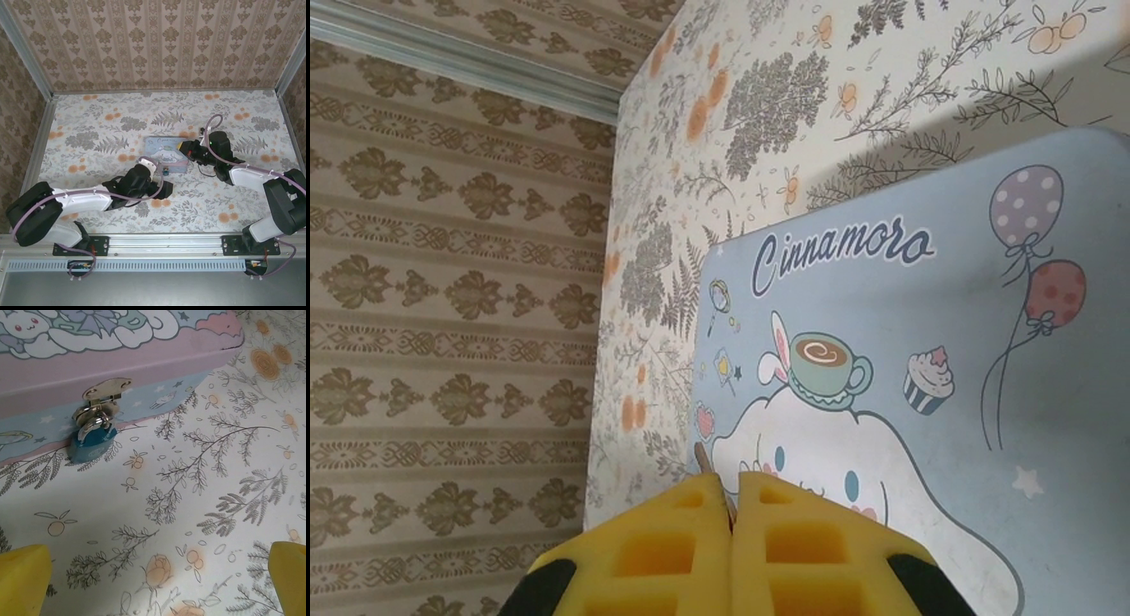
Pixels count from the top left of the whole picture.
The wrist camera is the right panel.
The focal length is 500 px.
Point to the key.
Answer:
(700,454)

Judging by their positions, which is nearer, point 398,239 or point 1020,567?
point 1020,567

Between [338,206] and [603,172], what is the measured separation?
13.76 inches

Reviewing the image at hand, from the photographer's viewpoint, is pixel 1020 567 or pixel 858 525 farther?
pixel 1020 567

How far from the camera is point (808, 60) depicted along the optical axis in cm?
31.1

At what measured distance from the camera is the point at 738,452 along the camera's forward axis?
0.192 m

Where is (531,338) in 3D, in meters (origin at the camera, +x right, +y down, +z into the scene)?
(-0.275, 0.044, 0.717)

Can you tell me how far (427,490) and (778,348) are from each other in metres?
0.654

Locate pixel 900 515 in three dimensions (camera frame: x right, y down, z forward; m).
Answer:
(0.044, 0.051, 0.123)

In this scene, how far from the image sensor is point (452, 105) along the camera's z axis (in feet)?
2.269

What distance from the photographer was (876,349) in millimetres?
135

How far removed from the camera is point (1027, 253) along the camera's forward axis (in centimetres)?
10.2

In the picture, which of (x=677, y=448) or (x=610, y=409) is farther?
(x=610, y=409)

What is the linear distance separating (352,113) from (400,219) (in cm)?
14.4

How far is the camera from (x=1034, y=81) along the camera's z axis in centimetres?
18.1

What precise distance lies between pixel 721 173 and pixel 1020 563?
0.350 meters

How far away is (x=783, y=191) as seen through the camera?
32.0 cm

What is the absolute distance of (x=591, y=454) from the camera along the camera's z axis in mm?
640
